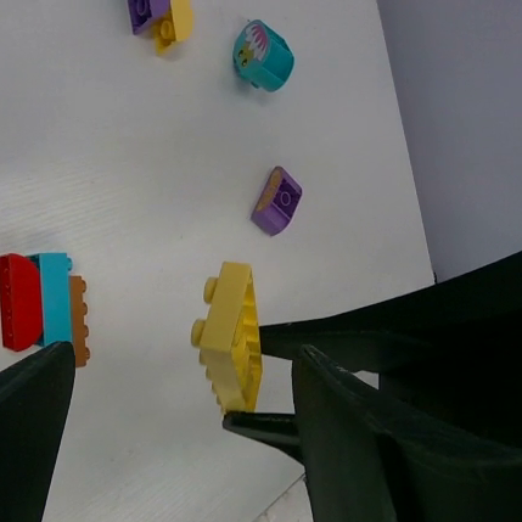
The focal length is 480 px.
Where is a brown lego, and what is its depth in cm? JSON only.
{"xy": [76, 282], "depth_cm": 32.5}
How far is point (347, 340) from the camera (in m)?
0.19
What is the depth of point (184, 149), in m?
0.41
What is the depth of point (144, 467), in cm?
39.5
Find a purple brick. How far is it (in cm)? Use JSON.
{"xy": [281, 194], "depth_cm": 45.5}
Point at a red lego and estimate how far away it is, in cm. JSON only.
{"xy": [20, 274], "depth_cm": 30.2}
